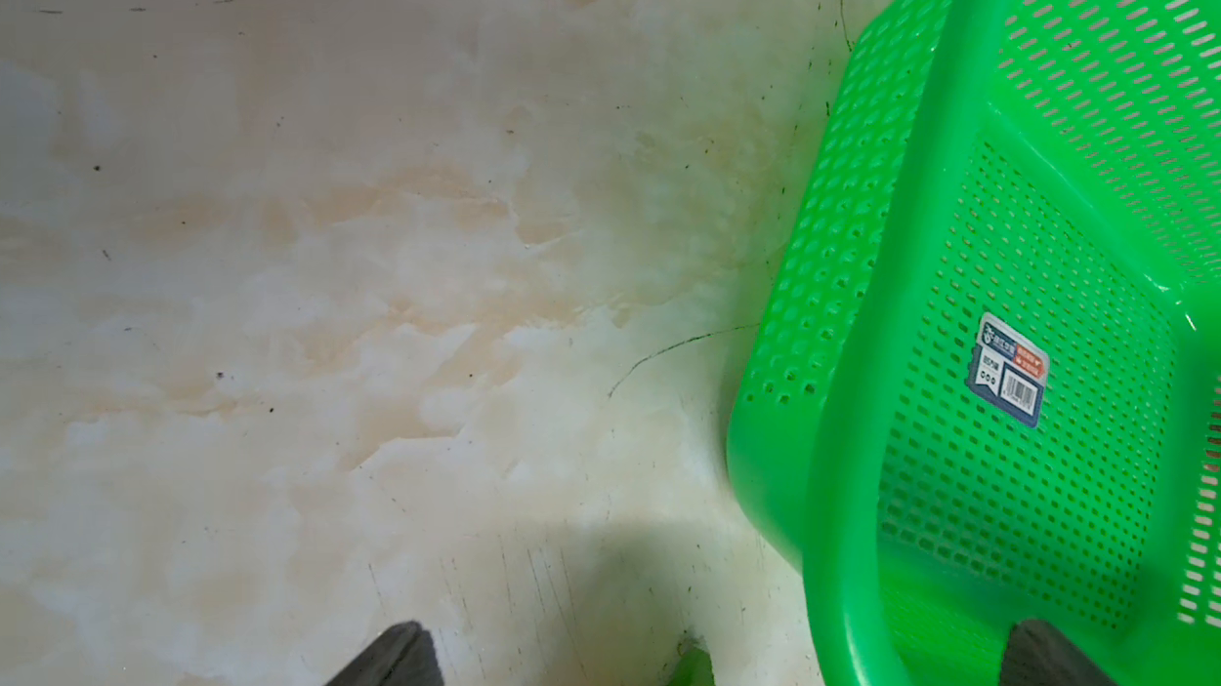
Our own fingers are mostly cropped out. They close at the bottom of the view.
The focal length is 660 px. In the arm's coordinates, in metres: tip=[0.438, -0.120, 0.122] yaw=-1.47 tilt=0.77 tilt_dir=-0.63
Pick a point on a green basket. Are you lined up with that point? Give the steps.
Green basket: pixel (1078, 399)
Going straight down, the gripper lands at: (507, 514)
Offset right in the image: about 0.280 m
Offset up in the image: about 0.018 m
Image right, in the arm's axes = (cos(yaw), sin(yaw)) = (cos(-1.47), sin(-1.47)) = (0.101, -0.995)
Image up, in the arm's axes = (-sin(yaw), cos(yaw)) = (0.995, 0.101)
Move = offset right * image right + offset up * image up = 0.280 * (0.101, -0.995) + 0.018 * (0.995, 0.101) = (0.046, -0.277) m
New position = tip + move = (0.438, -0.120) + (0.046, -0.277) = (0.484, -0.397) m
Distance to move = sqrt(0.046^2 + (-0.277)^2) = 0.281 m
Lined up (within 0.02 m)? 0.281 >= 0.02, so no
